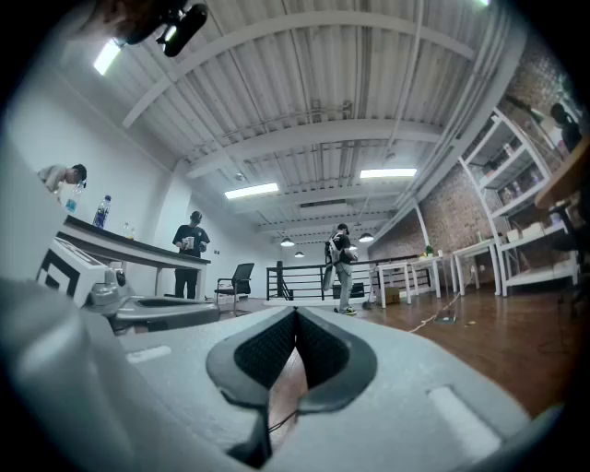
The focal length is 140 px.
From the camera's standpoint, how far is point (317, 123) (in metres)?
1.901

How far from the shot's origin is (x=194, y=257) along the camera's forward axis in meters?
0.881

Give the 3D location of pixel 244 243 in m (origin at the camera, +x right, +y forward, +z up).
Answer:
(-1.769, 4.630, -0.252)

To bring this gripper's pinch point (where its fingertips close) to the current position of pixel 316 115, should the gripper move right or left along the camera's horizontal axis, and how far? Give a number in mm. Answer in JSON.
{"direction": "right", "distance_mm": 342}

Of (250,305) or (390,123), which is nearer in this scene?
(390,123)

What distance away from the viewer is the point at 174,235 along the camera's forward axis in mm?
2033

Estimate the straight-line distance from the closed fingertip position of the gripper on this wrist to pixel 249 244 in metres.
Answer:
5.065

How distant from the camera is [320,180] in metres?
3.340

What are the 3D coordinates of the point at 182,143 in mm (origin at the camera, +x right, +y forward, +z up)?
(-2151, 1883, 1764)

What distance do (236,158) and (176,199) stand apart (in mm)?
1387

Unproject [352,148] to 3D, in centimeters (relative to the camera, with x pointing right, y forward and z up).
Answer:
(113.9, 240.5, 176.4)

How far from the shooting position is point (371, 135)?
1.796m

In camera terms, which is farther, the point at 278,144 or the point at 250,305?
the point at 250,305

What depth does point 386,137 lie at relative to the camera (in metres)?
1.784

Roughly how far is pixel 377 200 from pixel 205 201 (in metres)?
5.034

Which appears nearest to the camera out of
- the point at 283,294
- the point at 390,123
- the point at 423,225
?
the point at 390,123

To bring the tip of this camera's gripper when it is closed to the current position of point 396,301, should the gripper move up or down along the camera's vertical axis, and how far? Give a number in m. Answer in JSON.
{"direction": "down", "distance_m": 1.271}

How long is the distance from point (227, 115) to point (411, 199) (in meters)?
4.843

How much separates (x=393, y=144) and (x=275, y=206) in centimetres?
324.9

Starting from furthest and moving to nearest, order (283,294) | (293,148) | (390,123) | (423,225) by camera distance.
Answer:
(283,294) > (423,225) > (293,148) > (390,123)

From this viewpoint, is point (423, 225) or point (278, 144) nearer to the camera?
point (278, 144)

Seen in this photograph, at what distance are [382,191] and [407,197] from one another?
34.72 inches

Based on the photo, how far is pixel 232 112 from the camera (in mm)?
1626

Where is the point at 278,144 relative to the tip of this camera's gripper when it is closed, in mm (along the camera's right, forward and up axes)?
(-266, 1870, 1533)

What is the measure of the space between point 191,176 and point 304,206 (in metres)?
3.033

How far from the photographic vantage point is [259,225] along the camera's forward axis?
5689 millimetres

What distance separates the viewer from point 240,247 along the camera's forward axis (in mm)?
4347
